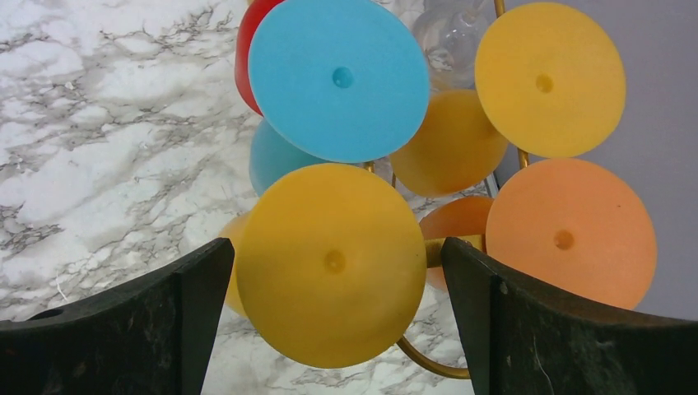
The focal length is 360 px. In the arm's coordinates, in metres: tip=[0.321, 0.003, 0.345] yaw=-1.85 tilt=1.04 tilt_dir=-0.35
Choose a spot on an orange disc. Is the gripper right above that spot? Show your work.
Orange disc: pixel (570, 230)
Going straight down, the gripper lands at: (338, 245)
Error right in the picture ≈ 0.104 m
Error up in the picture ≈ 0.006 m
Picture right, in the arm's axes = (cos(yaw), sin(yaw)) = (cos(-1.85), sin(-1.85)) = (-0.276, -0.961)
Picture up, in the arm's axes = (-sin(yaw), cos(yaw)) = (0.961, -0.276)
Move = error right * picture right + error up * picture up = 0.104 * (-0.276, -0.961) + 0.006 * (0.961, -0.276) = (-0.023, -0.102) m
New position = tip + move = (0.321, 0.003) + (-0.023, -0.102) = (0.298, -0.099) m
Distance to move = sqrt((-0.023)^2 + (-0.102)^2) = 0.105 m
Lined up (within 0.02 m)? 0.105 >= 0.02, so no
